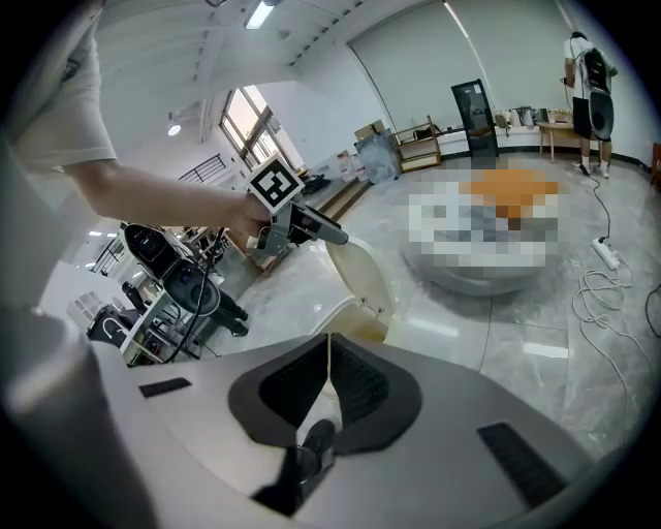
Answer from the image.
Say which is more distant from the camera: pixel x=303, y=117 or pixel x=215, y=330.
pixel x=303, y=117
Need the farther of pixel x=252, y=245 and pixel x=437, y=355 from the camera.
pixel x=437, y=355
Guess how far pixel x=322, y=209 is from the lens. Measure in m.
2.35
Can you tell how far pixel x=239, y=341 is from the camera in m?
1.20
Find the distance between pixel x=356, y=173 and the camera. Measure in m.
2.77
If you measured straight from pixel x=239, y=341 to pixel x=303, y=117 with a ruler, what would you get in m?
4.20
